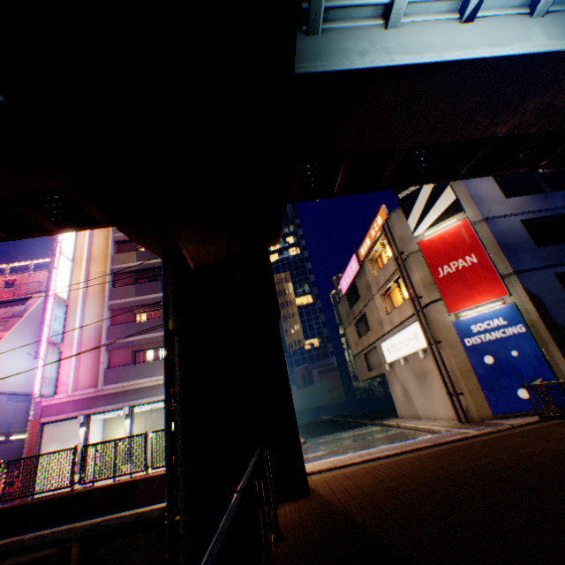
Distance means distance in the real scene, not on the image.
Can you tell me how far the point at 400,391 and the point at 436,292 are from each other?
8.91 metres

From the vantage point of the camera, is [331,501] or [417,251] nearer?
[331,501]

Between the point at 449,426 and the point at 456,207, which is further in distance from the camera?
the point at 456,207

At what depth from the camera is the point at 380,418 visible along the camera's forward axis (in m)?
22.2

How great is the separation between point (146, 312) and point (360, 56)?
80.4 feet

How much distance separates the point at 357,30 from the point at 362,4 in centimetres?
40

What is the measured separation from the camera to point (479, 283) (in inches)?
533

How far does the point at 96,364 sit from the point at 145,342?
11.6 feet

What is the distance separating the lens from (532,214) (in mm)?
14203

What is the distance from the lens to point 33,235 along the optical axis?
33.1 ft

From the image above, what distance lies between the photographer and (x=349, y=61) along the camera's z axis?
563cm

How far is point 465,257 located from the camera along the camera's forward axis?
14.2m

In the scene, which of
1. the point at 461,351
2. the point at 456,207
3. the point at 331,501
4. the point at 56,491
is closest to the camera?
the point at 331,501

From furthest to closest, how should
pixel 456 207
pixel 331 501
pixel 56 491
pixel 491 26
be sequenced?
pixel 56 491 → pixel 456 207 → pixel 491 26 → pixel 331 501

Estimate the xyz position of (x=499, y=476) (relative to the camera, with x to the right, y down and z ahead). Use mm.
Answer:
(4178, 3735, 5445)

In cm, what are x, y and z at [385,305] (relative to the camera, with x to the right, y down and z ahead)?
(750, 171, 2061)

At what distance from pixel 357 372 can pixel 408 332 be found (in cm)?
1329

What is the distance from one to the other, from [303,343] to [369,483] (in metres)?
38.7

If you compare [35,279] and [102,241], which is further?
[35,279]

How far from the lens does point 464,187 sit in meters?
14.9

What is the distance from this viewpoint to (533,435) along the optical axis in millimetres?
7793

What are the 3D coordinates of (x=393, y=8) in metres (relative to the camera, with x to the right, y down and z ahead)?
(2.27, -5.62, 5.80)

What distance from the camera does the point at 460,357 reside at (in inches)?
535
